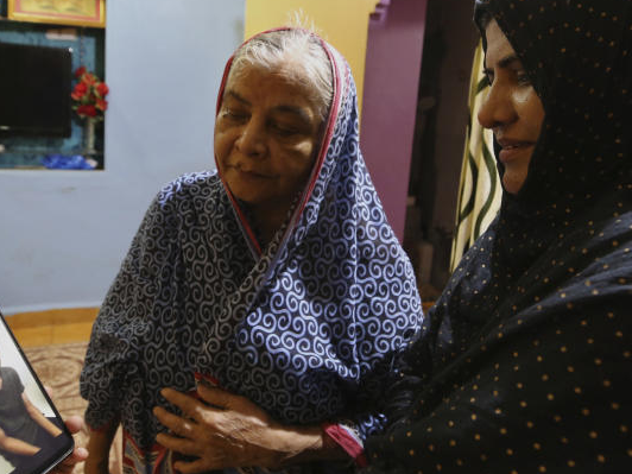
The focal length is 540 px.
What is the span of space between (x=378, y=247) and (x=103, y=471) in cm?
70

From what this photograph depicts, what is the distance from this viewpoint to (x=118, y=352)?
3.21ft

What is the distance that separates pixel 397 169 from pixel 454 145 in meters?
1.52

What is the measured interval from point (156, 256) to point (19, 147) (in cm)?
308

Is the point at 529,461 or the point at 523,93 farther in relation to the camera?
the point at 523,93

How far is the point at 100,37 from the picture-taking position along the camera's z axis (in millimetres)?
3533

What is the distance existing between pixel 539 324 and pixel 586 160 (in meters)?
0.23

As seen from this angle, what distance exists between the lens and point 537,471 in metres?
0.49

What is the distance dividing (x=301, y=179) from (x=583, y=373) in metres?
0.56

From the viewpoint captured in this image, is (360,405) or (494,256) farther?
(360,405)

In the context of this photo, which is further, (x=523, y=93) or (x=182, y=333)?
(x=182, y=333)

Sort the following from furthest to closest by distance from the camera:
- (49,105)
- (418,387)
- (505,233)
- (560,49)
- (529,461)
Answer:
(49,105), (418,387), (505,233), (560,49), (529,461)

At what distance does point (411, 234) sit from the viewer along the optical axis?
483cm

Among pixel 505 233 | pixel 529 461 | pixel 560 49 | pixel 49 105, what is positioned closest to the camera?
pixel 529 461

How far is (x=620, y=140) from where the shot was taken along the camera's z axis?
61cm

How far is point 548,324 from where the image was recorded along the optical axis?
20.8 inches

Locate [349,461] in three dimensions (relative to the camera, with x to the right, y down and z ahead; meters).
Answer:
(0.06, 0.36, 0.88)

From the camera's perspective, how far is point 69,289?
3723 millimetres

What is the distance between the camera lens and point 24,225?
3516 mm

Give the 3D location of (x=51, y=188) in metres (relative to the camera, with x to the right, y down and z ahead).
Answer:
(-1.69, -0.32, 3.51)

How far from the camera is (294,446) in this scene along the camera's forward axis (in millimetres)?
855

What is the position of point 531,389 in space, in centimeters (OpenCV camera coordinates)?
(20, 14, 51)

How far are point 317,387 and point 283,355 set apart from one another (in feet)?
0.30
